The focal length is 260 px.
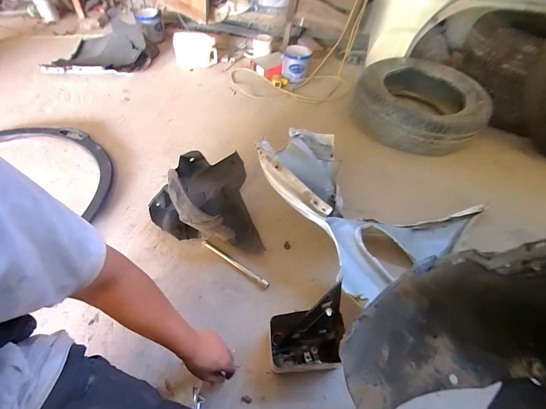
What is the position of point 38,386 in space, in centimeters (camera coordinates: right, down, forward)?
(-28.9, 22.4, 32.2)

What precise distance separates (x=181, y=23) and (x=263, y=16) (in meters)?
0.549

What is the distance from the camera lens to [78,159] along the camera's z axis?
99.5 cm

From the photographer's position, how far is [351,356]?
14.40 inches

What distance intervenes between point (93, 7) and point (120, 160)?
58.01 inches

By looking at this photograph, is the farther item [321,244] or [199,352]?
[321,244]

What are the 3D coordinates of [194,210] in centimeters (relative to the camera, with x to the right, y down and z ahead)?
(-22.1, 1.7, 74.0)

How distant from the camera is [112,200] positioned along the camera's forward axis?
3.052 ft

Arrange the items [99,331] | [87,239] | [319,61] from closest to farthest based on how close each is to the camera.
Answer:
[87,239] < [99,331] < [319,61]

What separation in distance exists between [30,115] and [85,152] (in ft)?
1.490

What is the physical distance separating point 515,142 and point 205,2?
5.989ft

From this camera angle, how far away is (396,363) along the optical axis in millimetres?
387

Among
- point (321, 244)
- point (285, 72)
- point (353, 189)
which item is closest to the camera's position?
point (321, 244)

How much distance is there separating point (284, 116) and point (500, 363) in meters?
1.245

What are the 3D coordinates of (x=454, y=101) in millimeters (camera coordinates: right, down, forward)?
(912, -522, 1314)

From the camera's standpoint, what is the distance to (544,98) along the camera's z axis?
1080 millimetres

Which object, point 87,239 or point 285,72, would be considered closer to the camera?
point 87,239

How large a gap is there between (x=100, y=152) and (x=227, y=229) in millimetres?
684

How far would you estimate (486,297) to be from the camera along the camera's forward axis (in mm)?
429

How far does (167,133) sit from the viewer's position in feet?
3.780

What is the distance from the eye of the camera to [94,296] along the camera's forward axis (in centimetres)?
37.1

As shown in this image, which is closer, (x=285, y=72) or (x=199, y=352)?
(x=199, y=352)

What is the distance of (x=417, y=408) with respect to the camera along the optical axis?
592 mm
